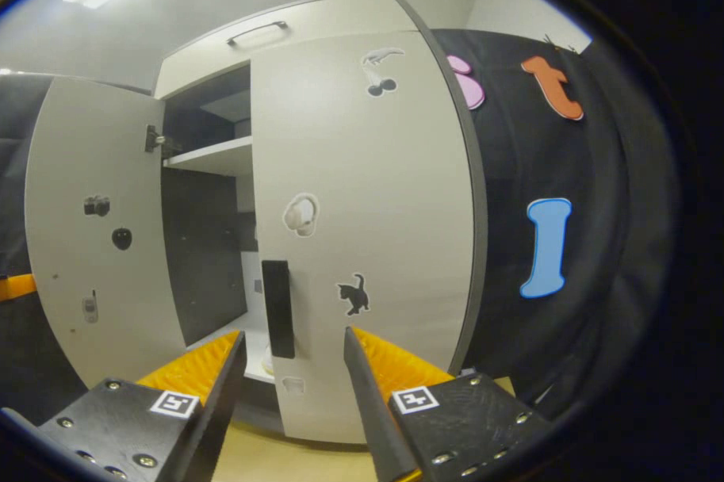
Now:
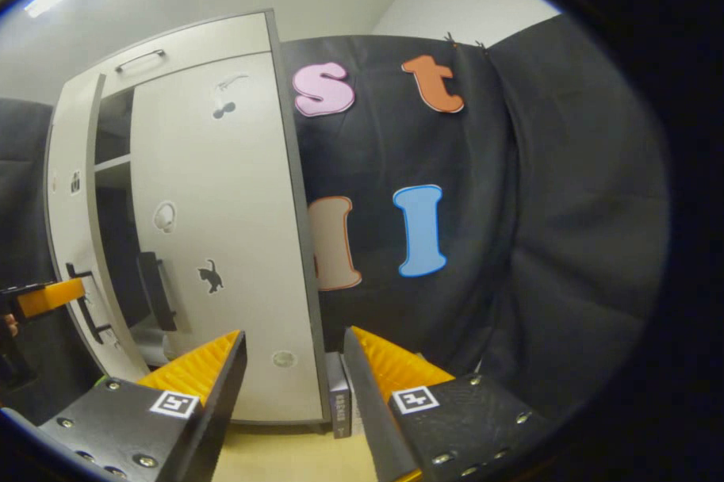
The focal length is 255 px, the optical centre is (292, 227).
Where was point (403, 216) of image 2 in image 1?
[534, 231]
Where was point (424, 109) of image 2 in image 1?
[551, 113]
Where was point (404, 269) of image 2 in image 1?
[524, 289]
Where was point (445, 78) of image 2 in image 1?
[562, 83]
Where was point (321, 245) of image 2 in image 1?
hidden
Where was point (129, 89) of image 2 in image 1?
[246, 63]
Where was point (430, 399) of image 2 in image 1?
on the gripper
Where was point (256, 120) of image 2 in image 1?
[421, 102]
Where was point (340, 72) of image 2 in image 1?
[464, 67]
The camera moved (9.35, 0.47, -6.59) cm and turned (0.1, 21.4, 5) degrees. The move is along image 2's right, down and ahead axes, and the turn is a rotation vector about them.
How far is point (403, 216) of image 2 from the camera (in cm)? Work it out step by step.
Same point in image 1: (534, 231)
Lens distortion: too large to triangulate
Depth ≈ 71.4 cm
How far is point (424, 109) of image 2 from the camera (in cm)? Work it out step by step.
Same point in image 1: (551, 113)
Lens distortion: too large to triangulate
Depth ≈ 64.9 cm
